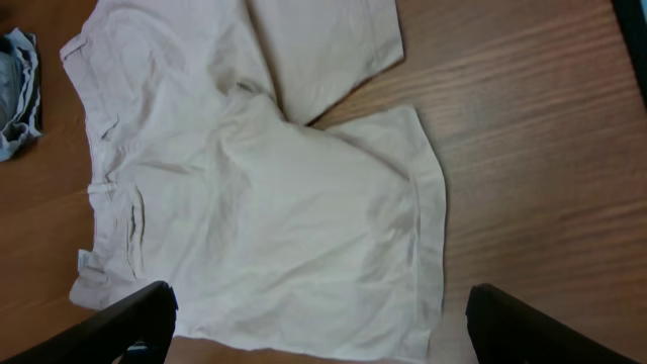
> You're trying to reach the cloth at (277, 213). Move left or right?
left
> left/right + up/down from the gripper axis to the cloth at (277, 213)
left by 53 mm / down by 126 mm
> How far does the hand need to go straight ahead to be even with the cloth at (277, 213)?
265 mm
